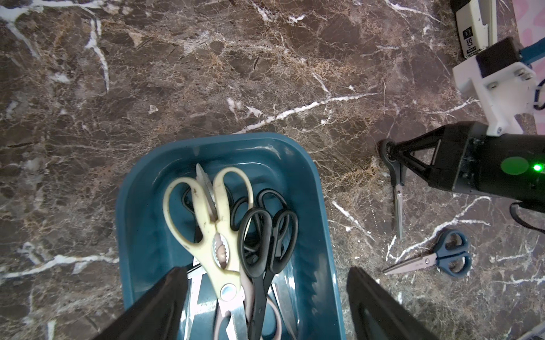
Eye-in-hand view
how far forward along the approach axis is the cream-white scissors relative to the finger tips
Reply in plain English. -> About 0.07 m.
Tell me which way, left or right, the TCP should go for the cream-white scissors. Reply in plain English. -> Left, no doubt.
